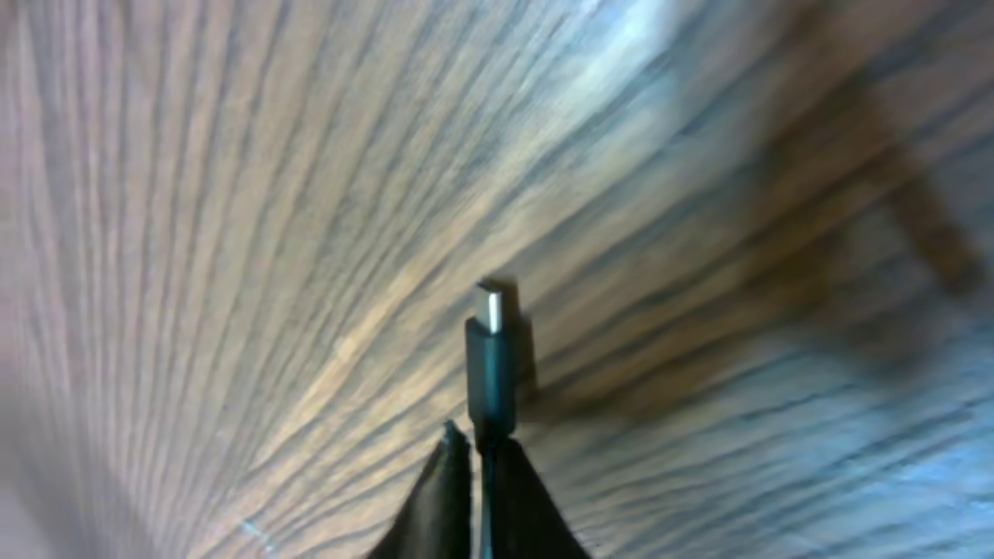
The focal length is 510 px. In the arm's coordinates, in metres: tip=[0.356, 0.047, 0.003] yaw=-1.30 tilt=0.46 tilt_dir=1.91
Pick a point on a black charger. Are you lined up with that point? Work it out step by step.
Black charger: pixel (493, 371)
Going straight down, the gripper lands at: (517, 422)
Error right in the picture ≈ -0.003 m
Error up in the picture ≈ 0.015 m
Picture right, in the arm's axes = (cos(yaw), sin(yaw)) = (cos(-1.30), sin(-1.30)) = (0.267, -0.964)
Picture up, in the arm's axes = (-sin(yaw), cos(yaw)) = (0.964, 0.267)
Move = error right · picture right + error up · picture up = -0.003 · (0.267, -0.964) + 0.015 · (0.964, 0.267) = (0.014, 0.007) m
Goal = tip + move = (0.356, 0.047) + (0.014, 0.007) = (0.370, 0.054) m
Length of the move = √(0.014² + 0.007²) = 0.016 m
Lined up (within 0.02 m)? 0.016 < 0.02, so yes
